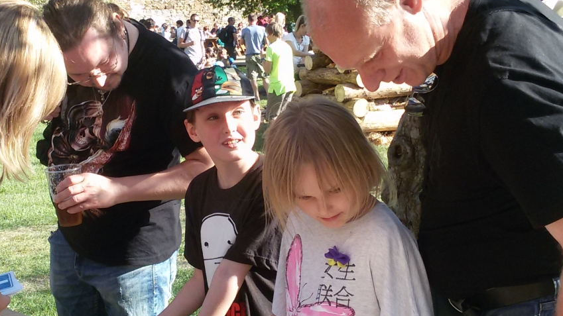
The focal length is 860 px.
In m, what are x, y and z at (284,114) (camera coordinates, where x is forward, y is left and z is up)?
(2.14, 0.00, 0.11)

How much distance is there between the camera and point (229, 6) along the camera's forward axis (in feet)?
126

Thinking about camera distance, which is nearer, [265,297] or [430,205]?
[430,205]

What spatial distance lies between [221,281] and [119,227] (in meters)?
0.66

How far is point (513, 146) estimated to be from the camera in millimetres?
1618

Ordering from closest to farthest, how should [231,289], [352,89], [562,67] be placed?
[562,67] → [231,289] → [352,89]

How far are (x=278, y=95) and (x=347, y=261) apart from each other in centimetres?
1169

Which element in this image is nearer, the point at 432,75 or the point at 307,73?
the point at 432,75

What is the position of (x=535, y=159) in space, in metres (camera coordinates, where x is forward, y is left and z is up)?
(1.59, -0.45, 0.00)

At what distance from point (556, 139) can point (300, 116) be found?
0.68 metres

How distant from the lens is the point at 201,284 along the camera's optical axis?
8.91 feet

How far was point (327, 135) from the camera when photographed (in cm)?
203

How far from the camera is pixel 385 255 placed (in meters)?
2.04

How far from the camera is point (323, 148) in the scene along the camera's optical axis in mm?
2022

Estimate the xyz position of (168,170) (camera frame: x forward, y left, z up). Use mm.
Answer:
(2948, 395, -44)

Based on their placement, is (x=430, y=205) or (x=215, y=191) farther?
(x=215, y=191)

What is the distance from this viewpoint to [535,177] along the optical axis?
5.23ft

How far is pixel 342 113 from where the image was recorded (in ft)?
6.96

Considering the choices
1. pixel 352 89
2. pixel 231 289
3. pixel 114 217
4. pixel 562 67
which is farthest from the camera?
pixel 352 89

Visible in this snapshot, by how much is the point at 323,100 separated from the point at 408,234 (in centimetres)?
40

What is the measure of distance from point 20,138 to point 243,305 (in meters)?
1.03

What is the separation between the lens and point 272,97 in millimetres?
13976

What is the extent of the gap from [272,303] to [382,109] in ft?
34.6
